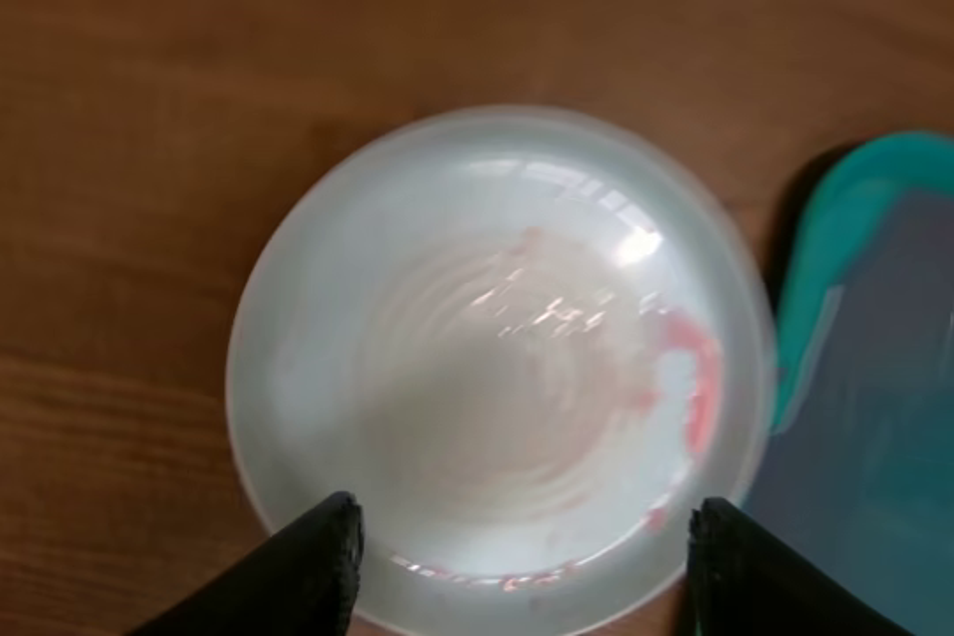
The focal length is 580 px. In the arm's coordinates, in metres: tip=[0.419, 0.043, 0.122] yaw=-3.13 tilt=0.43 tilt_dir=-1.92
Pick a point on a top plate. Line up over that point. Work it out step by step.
Top plate: at (499, 354)
Spot straight below the gripper: (474, 388)
Error right in the image ≈ 0.009 m
Error up in the image ≈ 0.013 m
Image right, in the arm's axes = (cos(yaw), sin(yaw)) = (cos(-3.13), sin(-3.13)) = (-1.000, -0.012)
Image up, in the arm's axes = (-sin(yaw), cos(yaw)) = (0.012, -1.000)
Move = error right * image right + error up * image up = 0.009 * (-1.000, -0.012) + 0.013 * (0.012, -1.000) = (-0.009, -0.013) m
New position = tip + move = (0.419, 0.043) + (-0.009, -0.013) = (0.410, 0.030) m
Length of the move = sqrt((-0.009)^2 + (-0.013)^2) = 0.016 m
Lined up before the move (within 0.02 m)? 0.016 < 0.02, so yes
